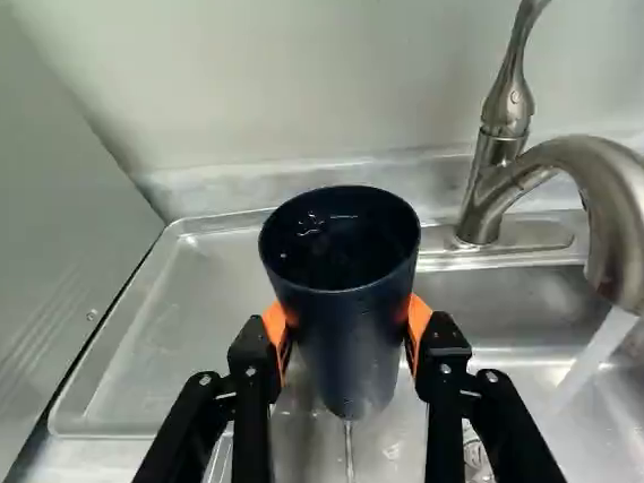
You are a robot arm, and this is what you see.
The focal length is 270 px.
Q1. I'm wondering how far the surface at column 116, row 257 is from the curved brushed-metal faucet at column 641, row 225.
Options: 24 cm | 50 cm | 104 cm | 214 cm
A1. 50 cm

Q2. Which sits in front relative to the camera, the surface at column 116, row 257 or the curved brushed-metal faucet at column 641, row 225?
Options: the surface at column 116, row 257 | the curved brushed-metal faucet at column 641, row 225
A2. the curved brushed-metal faucet at column 641, row 225

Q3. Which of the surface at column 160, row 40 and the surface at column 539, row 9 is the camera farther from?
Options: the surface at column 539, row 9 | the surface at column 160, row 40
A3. the surface at column 160, row 40

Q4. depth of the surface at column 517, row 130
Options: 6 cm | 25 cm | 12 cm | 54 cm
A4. 25 cm

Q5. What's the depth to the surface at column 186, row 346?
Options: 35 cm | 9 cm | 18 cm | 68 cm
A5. 35 cm

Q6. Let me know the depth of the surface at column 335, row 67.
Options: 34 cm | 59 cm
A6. 34 cm

